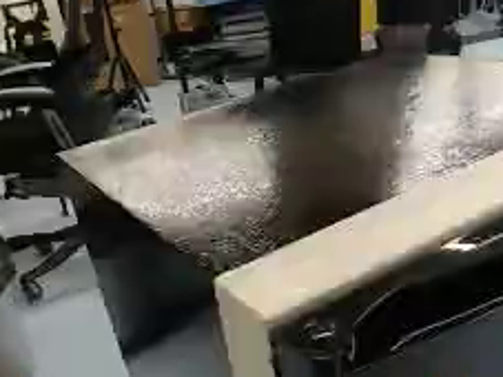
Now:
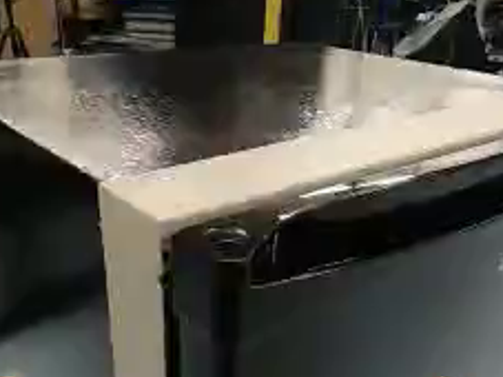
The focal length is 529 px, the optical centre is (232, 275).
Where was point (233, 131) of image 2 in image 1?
[328, 194]
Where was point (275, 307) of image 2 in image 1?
out of view
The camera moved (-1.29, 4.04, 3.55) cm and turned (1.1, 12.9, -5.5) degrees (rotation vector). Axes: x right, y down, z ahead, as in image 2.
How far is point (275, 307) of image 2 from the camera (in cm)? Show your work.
In image 1: out of view, so can't triangulate
Depth by eye ≈ 18.7 cm
